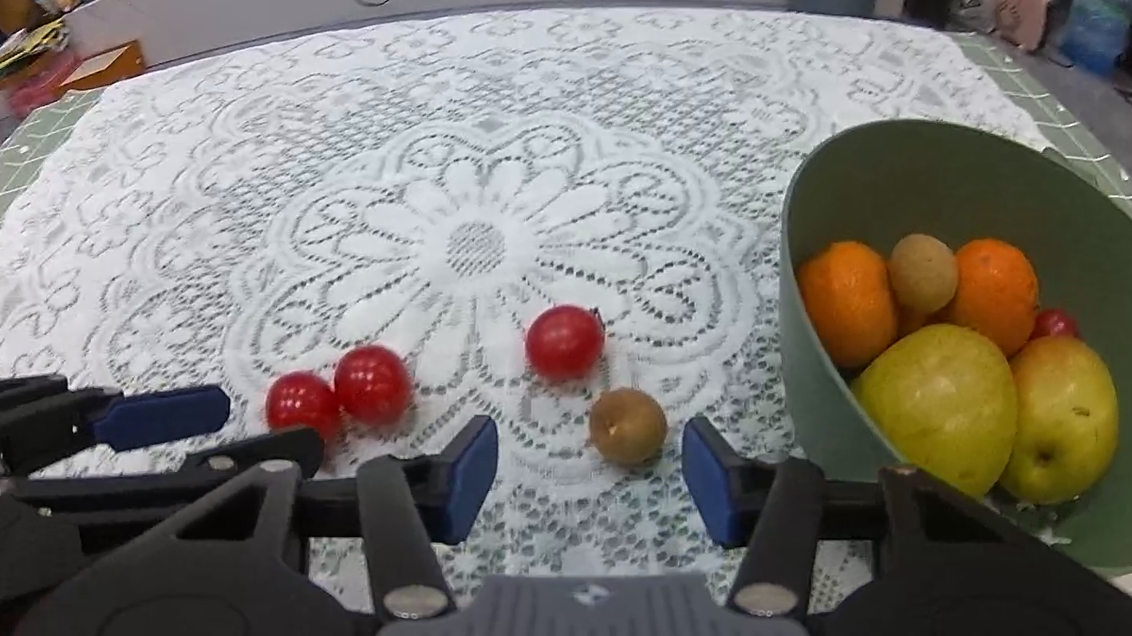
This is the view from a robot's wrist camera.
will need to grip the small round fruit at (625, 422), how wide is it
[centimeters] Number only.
2.7

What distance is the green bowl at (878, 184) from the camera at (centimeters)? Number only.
22.5

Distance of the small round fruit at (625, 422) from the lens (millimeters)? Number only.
196

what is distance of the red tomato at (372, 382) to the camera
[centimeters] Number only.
20.5

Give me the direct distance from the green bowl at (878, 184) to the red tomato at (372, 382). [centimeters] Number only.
21.3

